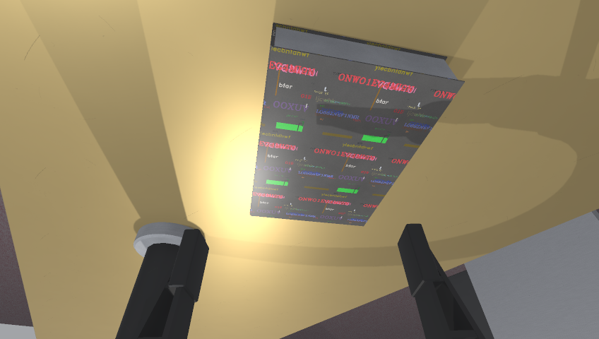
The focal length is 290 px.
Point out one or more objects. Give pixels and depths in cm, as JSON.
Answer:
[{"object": "book", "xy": [341, 123], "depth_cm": 21.1}]

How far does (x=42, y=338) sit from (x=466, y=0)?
1233 mm

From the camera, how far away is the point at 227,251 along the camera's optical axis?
1.432 ft

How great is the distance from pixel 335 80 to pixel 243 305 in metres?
0.591

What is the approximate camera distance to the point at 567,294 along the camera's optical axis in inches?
56.18

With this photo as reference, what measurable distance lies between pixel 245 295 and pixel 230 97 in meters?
0.476

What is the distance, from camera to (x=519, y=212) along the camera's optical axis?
367mm

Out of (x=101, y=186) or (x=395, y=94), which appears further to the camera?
(x=101, y=186)

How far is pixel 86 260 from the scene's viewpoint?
1.489 feet

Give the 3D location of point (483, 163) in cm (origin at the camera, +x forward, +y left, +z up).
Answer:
(29.6, -18.8, 0.6)

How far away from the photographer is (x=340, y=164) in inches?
9.63

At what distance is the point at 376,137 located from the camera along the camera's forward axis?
0.729 feet

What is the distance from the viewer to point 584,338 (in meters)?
1.326

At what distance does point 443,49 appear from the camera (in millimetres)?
205

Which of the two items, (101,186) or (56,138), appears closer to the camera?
(56,138)

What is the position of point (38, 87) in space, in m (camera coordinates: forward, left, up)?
(0.224, 0.201, 0.063)

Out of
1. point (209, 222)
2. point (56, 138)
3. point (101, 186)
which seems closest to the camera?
point (56, 138)

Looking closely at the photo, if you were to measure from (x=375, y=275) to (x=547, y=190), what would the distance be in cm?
28.9
